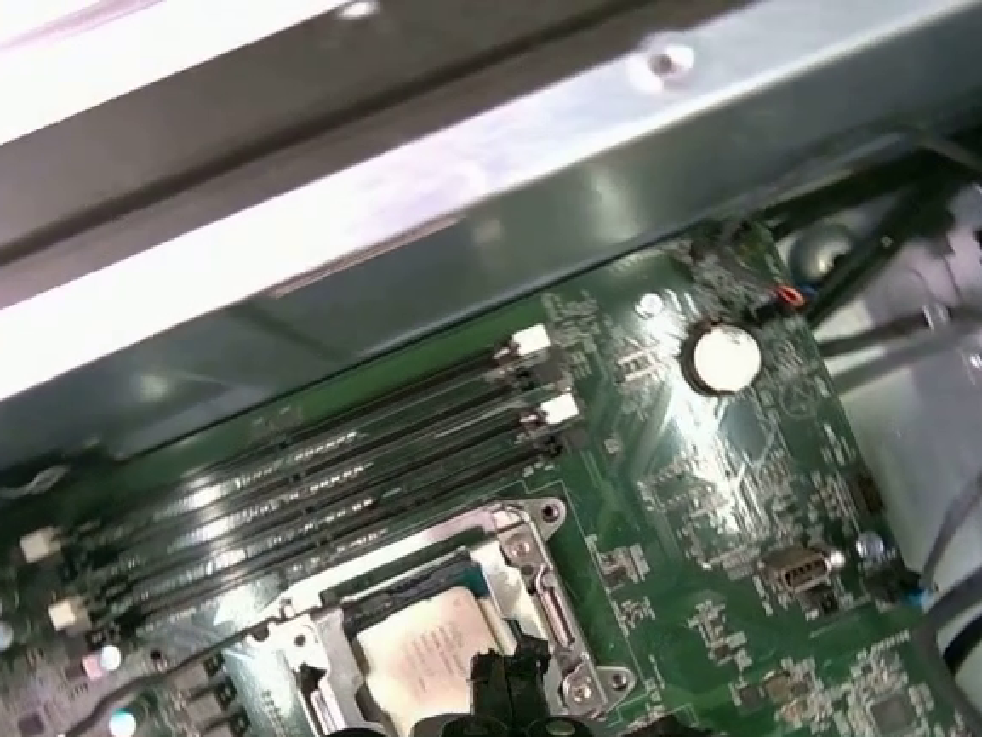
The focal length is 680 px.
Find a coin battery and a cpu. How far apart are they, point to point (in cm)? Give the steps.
Coin battery: pixel (722, 358), depth: about 20.3 cm
Cpu: pixel (419, 654), depth: about 19.8 cm
Difference across the image: about 12.6 cm
Depth difference = 20.3 - 19.8 = 0.5 cm
Distance = sqrt(difference across the image^2 + depth difference^2) = sqrt(12.6^2 + 0.5^2) = 12.6 cm
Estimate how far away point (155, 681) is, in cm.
20.4
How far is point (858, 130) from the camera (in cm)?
16.2
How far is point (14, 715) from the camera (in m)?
0.203
